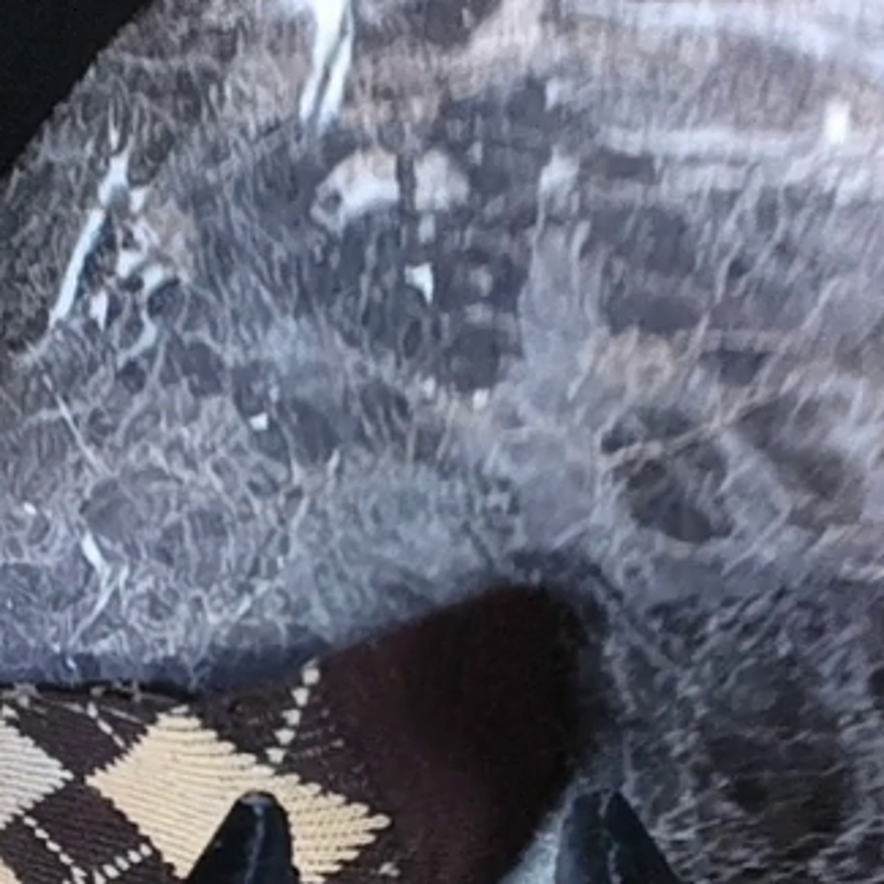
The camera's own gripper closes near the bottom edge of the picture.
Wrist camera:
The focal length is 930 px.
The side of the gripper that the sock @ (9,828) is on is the left.
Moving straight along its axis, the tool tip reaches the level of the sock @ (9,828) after 1.8 in.
